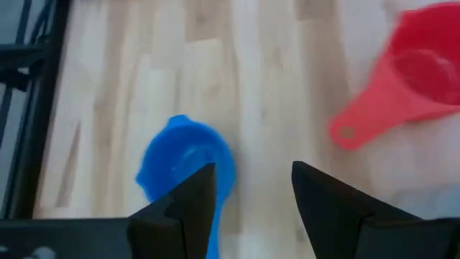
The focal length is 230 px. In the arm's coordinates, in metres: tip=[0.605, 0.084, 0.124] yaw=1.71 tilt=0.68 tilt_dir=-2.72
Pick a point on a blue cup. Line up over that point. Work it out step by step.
Blue cup: pixel (188, 167)
Spot straight below the gripper: (270, 188)
Gap right in the image ≈ -0.083 m
Gap up in the image ≈ 0.022 m
Image right, in the arm's axes = (cos(yaw), sin(yaw)) = (cos(1.71), sin(1.71)) = (-0.139, 0.990)
Image up, in the arm's axes = (-sin(yaw), cos(yaw)) = (-0.990, -0.139)
Move = gap right × image right + gap up × image up = -0.083 × (-0.139, 0.990) + 0.022 × (-0.990, -0.139) = (-0.010, -0.085) m
Goal = tip + move = (0.605, 0.084) + (-0.010, -0.085) = (0.595, -0.001) m
Length of the move = √((-0.010)² + (-0.085)²) = 0.086 m
Already lined up (within 0.02 m)? 0.086 ≥ 0.02, so no
